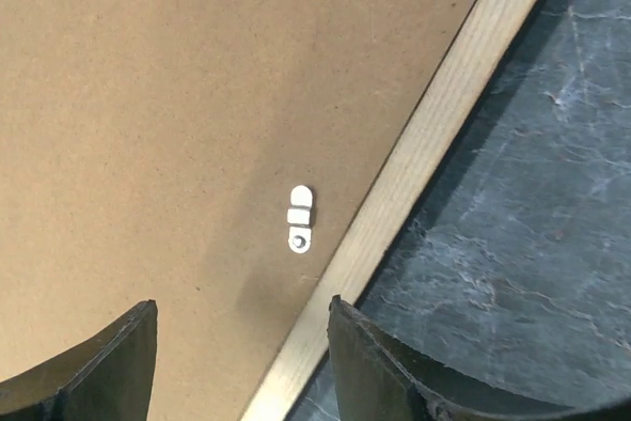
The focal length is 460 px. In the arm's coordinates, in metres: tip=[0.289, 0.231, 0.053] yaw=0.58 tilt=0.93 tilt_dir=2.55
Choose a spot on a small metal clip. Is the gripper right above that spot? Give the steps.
Small metal clip: pixel (301, 192)
Going straight down, the gripper lands at: (285, 295)
Error right in the image: about 0.010 m
Error up in the image: about 0.039 m
Image right, in the arm's axes = (cos(yaw), sin(yaw)) = (cos(0.58), sin(0.58)) = (0.836, 0.548)
Image up, in the arm's axes = (-sin(yaw), cos(yaw)) = (-0.548, 0.836)
Move = error right * image right + error up * image up = 0.010 * (0.836, 0.548) + 0.039 * (-0.548, 0.836) = (-0.013, 0.038) m
Goal = tip + move = (0.289, 0.231) + (-0.013, 0.038) = (0.276, 0.269) m
Length of the move = sqrt((-0.013)^2 + 0.038^2) = 0.040 m
Lined up (within 0.02 m)? 0.040 >= 0.02, so no
